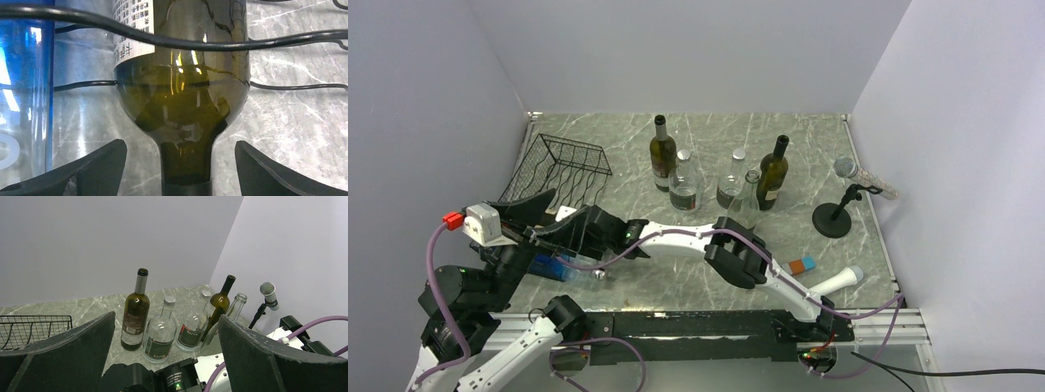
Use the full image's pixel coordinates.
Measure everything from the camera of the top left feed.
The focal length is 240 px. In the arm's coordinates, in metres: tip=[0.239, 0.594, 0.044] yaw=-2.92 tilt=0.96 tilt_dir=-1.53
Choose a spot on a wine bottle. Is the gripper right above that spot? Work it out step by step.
Wine bottle: pixel (182, 89)
Going straight down, the gripper lands at: (178, 145)
Offset right in the image ≈ -0.008 m
Offset up in the image ≈ 0.026 m
Image right, in the arm's axes = (cos(yaw), sin(yaw)) = (cos(-2.92), sin(-2.92)) = (-0.976, -0.220)
Image up, in the arm's axes = (-sin(yaw), cos(yaw)) = (0.220, -0.976)
Move = offset right · image right + offset up · image up = -0.008 · (-0.976, -0.220) + 0.026 · (0.220, -0.976) = (0.014, -0.024) m
Target = tip + move = (0.239, 0.594) + (0.014, -0.024) = (0.253, 0.570) m
Length of the move = √(0.014² + (-0.024)²) = 0.028 m
Lined up (within 0.02 m)? 0.028 ≥ 0.02, so no
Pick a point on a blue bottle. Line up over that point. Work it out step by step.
Blue bottle: pixel (0, 95)
Going straight down, the gripper lands at: (178, 145)
Offset right in the image ≈ -0.111 m
Offset up in the image ≈ 0.032 m
Image right, in the arm's axes = (cos(yaw), sin(yaw)) = (cos(-2.92), sin(-2.92)) = (-0.976, -0.220)
Image up, in the arm's axes = (-sin(yaw), cos(yaw)) = (0.220, -0.976)
Move = offset right · image right + offset up · image up = -0.111 · (-0.976, -0.220) + 0.032 · (0.220, -0.976) = (0.115, -0.007) m
Target = tip + move = (0.239, 0.594) + (0.115, -0.007) = (0.354, 0.587) m
Length of the move = √(0.115² + (-0.007)²) = 0.115 m
Lined up already (within 0.02 m)? 0.115 ≥ 0.02, so no
